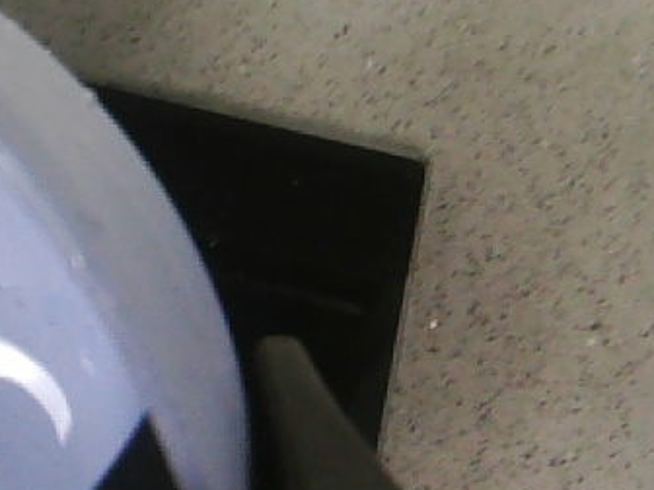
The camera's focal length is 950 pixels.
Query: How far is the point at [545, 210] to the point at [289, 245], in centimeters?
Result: 10.4 centimeters.
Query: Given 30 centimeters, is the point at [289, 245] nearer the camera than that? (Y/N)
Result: N.
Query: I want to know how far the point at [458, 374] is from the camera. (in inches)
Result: 14.4 inches.
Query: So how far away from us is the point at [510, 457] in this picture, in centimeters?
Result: 35.9 centimeters.
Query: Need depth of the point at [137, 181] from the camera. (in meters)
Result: 0.114 meters.
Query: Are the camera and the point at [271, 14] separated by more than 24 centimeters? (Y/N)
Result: Y.
